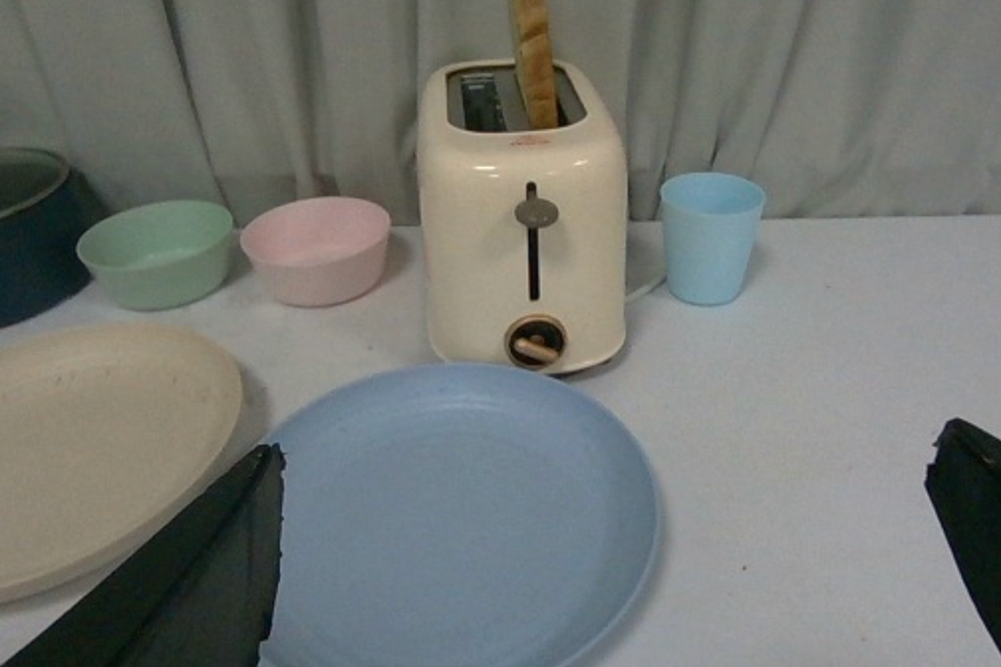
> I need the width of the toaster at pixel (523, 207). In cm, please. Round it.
12 centimetres
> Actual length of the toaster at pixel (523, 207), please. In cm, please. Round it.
19 centimetres
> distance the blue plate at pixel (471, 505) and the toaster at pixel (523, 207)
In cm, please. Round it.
17 centimetres
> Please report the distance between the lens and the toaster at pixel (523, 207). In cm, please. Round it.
45 centimetres
